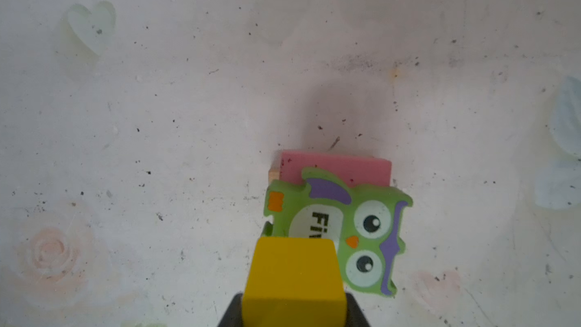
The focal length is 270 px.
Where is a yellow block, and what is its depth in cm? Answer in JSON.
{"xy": [293, 275], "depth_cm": 8.9}
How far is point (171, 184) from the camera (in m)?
0.195
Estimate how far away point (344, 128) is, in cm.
18.9
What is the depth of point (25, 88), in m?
0.192
